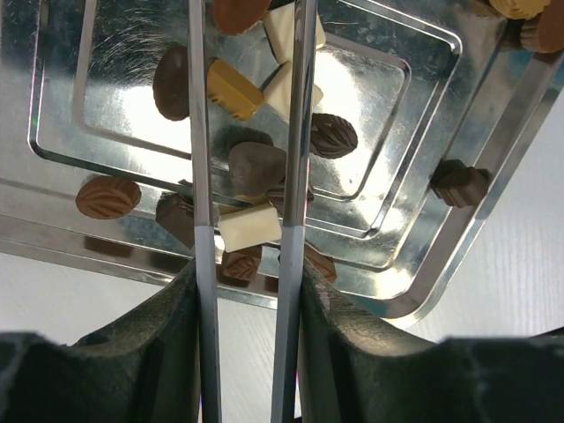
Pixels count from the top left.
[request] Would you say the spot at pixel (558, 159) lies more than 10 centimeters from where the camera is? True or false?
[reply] true
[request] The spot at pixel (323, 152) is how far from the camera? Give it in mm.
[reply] 219 millimeters
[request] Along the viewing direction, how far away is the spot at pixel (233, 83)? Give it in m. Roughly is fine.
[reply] 0.19 meters
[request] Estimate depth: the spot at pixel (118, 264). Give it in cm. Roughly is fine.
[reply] 23 centimeters
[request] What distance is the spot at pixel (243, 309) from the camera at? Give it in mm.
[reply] 274 millimeters
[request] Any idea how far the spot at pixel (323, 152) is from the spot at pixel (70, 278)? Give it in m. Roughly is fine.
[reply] 0.18 meters
